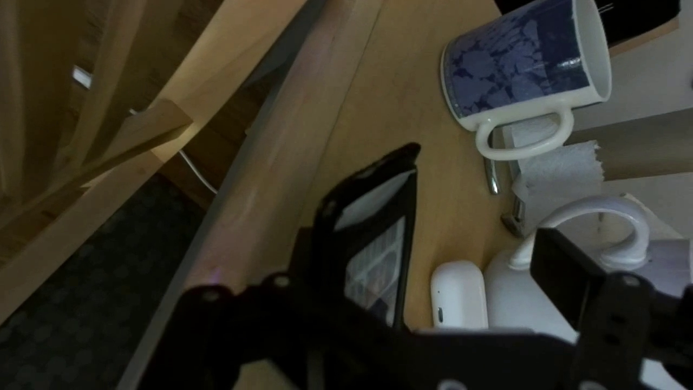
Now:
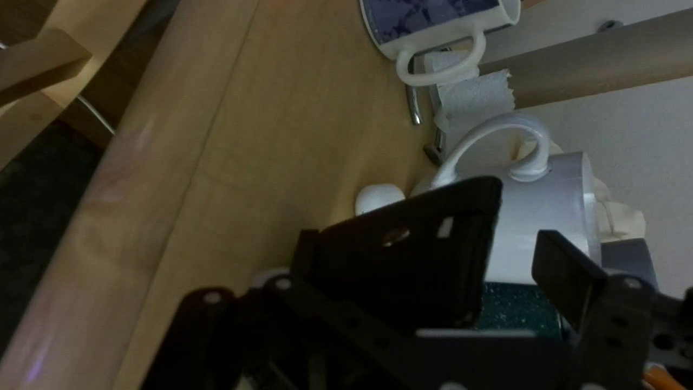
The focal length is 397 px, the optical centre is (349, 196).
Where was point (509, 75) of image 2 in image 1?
[597, 146]
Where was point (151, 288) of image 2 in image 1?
hidden
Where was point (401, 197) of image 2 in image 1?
[478, 274]
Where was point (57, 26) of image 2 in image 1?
[167, 98]
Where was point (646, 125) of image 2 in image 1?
out of view
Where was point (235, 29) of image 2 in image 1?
[326, 116]
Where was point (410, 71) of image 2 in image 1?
[490, 144]
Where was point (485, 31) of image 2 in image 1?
[572, 108]
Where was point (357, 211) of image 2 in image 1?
[433, 292]
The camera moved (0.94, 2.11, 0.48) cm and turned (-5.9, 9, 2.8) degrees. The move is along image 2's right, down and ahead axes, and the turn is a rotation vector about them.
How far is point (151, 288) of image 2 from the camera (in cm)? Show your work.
Match in image 1: hidden, so can't triangulate
Depth by eye ≈ 15.4 cm
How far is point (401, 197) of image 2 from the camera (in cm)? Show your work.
Match in image 1: (478, 274)
Lens distortion: small
Without the rotation = (478, 274) rotated by (5.9, -9, -2.8) degrees = (413, 226)
Parallax in y = 226 - 197 = 29 px
Pixels from centre = 226 - 196 = 30 px
Depth = (focal length × move down - pixels from centre × move ahead) / parallax = (397 × 2.11 - 30 × 0.48) / 29 = (837.67 - 14.4) / 29 = 823.27 / 29 = 28.4 cm
